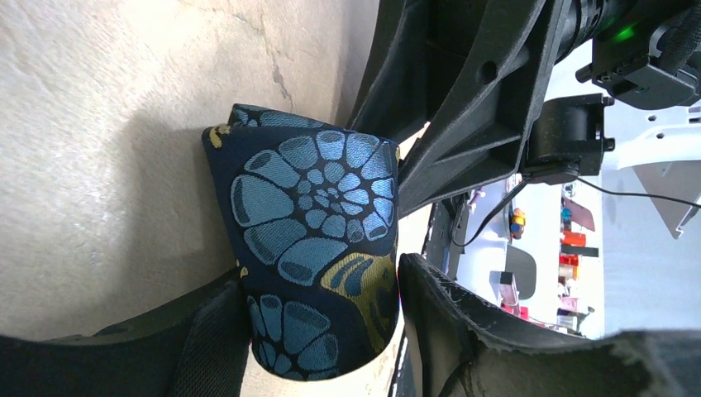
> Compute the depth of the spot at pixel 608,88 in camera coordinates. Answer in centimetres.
23 centimetres
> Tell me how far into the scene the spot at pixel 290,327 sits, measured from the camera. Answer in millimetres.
107 millimetres
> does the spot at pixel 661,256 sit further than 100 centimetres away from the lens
yes
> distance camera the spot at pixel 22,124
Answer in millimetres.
83 millimetres
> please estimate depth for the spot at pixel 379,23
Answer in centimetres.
18 centimetres
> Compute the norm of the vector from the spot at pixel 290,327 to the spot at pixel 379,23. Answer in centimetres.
15 centimetres
